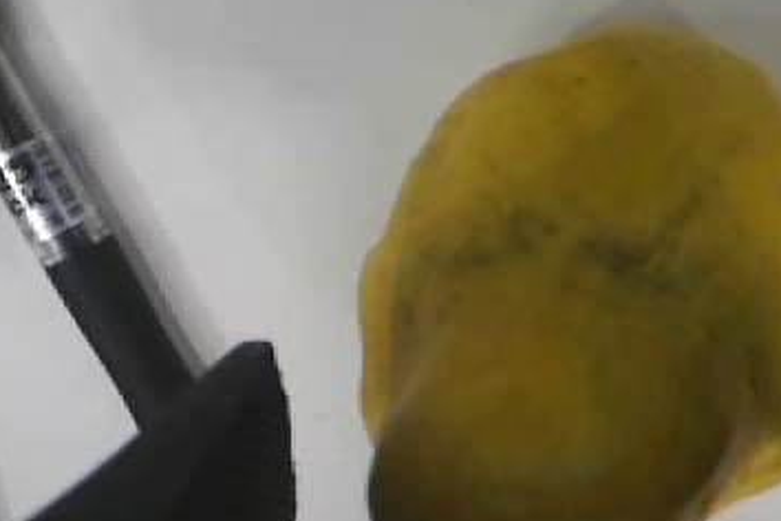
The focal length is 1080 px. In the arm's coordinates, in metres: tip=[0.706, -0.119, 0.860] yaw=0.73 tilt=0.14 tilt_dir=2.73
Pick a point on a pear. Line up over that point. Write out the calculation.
Pear: at (621, 319)
Where the gripper would land: (536, 368)
Offset right in the picture ≈ 0.009 m
Offset up in the picture ≈ 0.009 m
Picture right, in the arm's axes = (cos(yaw), sin(yaw)) = (cos(0.73), sin(0.73)) = (0.745, 0.667)
Picture up, in the arm's axes = (-sin(yaw), cos(yaw)) = (-0.667, 0.745)
Move = offset right × picture right + offset up × picture up = 0.009 × (0.745, 0.667) + 0.009 × (-0.667, 0.745) = (0.001, 0.013) m
Goal = tip + move = (0.706, -0.119) + (0.001, 0.013) = (0.707, -0.106) m
Distance to move = √(0.001² + 0.013²) = 0.013 m
Lined up before moving (within 0.02 m)? 0.013 < 0.02, so yes
